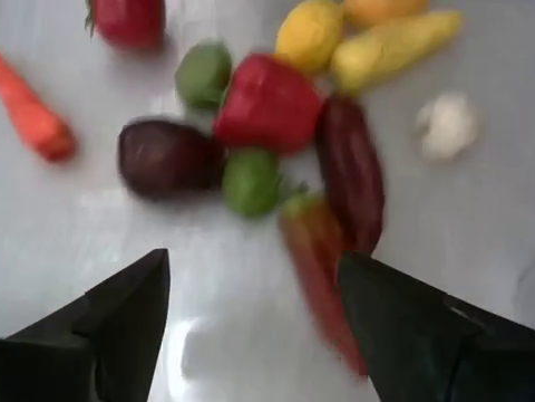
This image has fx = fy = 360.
Please report the distance between the lens and the dark red chili at 350,168. (in cm) Leave out the unit.
25.4

How far forward must the end effector still travel before its fingertips come level with the red-green chili at 322,268? (in cm) Leave out the unit.
11.1

Estimate how far from the lens the red pepper is. (in cm) Leave out the unit.
24.8

Seen from my wrist camera, is the red pepper above or below my line, and how far? (in cm) Leave out the unit. Count up as positive.
+3.6

how far ahead of the gripper tips is the whitish garlic along its axis
(in cm) Leave out the unit.
16.5

